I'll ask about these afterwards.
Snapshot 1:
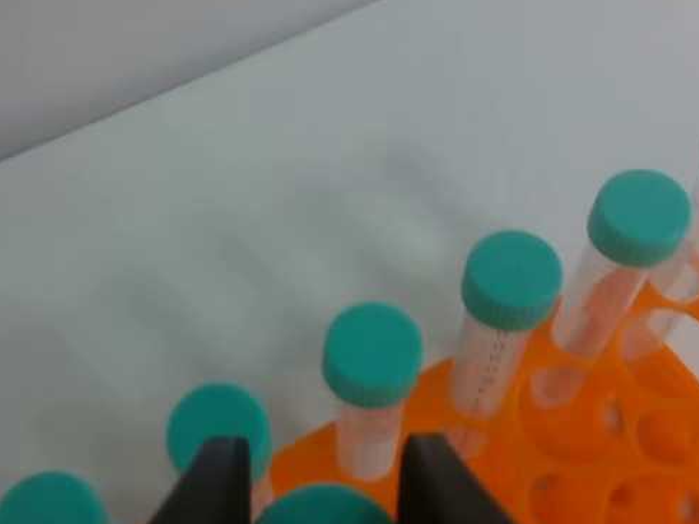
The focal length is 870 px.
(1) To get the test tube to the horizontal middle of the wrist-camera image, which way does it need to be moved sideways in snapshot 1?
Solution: left
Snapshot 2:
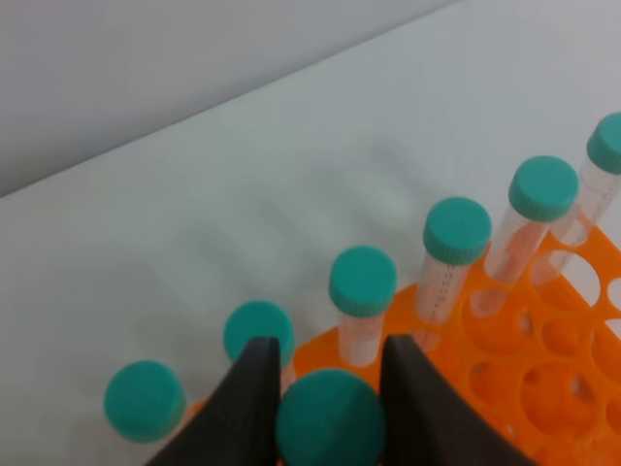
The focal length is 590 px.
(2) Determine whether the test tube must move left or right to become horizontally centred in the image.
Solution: left
